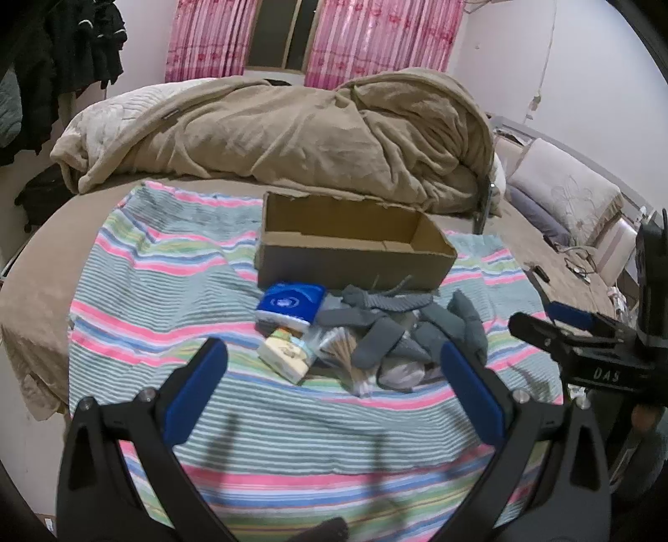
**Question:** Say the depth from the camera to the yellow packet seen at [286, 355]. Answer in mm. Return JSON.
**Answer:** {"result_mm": 209}

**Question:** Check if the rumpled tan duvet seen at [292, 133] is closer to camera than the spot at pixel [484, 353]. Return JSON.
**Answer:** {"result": false}

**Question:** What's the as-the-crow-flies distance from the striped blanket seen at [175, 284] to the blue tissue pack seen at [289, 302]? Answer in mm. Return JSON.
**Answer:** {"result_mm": 162}

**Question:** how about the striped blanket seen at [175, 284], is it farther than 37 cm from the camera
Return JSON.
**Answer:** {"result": false}

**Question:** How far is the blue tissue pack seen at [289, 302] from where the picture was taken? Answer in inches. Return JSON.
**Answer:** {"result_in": 9.5}

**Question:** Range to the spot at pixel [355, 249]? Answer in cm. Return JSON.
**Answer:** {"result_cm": 27.0}

